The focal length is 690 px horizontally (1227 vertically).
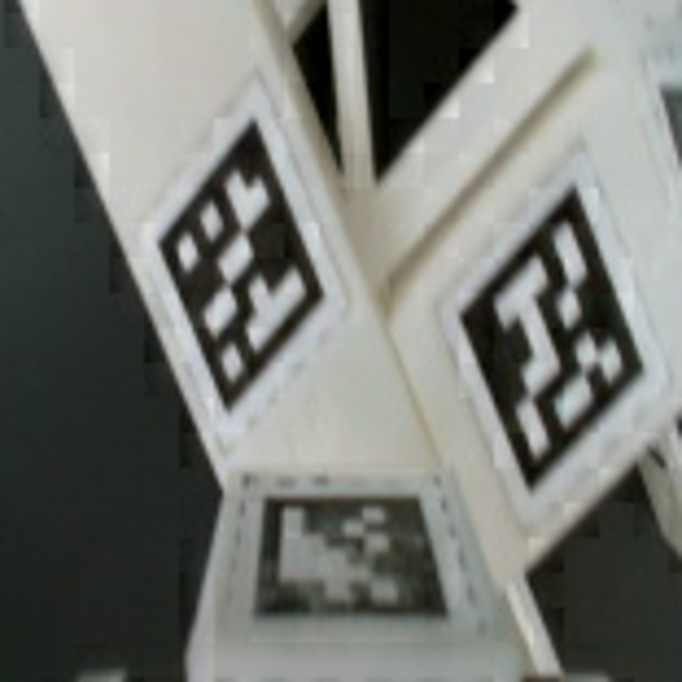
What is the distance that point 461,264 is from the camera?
11.2 cm

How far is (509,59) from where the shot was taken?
4.58 inches

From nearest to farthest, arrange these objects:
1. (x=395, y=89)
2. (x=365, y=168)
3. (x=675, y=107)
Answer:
1. (x=675, y=107)
2. (x=365, y=168)
3. (x=395, y=89)

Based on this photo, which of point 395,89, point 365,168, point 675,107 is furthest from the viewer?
point 395,89

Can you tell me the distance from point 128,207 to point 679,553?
17.2cm

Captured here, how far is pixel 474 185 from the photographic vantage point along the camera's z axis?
0.118 meters

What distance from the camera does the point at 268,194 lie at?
4.40 inches

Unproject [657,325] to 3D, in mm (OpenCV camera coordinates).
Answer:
(49, -1, 111)

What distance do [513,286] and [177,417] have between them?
132 millimetres

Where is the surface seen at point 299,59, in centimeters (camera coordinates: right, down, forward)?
(-1.2, -4.6, 19.9)

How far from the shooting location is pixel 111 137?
11.2 centimetres

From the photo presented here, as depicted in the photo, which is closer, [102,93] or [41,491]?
[102,93]

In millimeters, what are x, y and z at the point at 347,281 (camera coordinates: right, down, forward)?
(1, -5, 112)

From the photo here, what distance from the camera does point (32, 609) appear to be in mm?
226

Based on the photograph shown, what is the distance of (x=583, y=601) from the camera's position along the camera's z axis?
0.710 feet

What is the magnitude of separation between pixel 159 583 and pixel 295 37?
10.8 centimetres

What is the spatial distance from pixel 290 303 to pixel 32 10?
5.0cm

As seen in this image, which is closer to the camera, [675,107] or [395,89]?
[675,107]

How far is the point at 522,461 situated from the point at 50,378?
0.159 metres

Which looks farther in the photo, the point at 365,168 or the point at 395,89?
the point at 395,89

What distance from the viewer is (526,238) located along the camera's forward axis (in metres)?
0.111

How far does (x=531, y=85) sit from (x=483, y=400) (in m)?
0.030

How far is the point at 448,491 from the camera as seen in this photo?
0.272 feet
